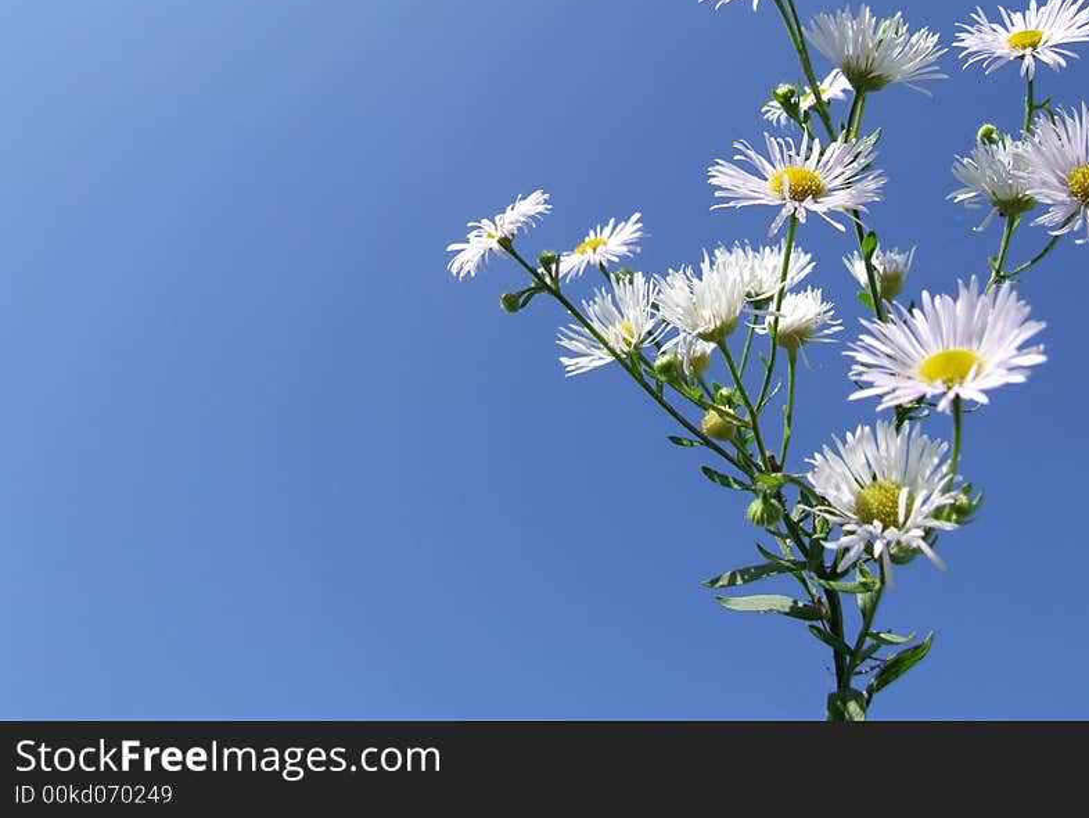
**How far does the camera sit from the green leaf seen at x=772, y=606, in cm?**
12.7 cm

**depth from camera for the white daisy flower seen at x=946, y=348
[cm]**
10.5 cm

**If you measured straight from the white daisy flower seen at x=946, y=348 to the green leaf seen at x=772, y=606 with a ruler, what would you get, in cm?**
3.9 cm

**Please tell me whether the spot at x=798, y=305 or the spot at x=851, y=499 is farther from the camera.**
The spot at x=798, y=305

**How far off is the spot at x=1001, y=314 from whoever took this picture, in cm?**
10.2 cm

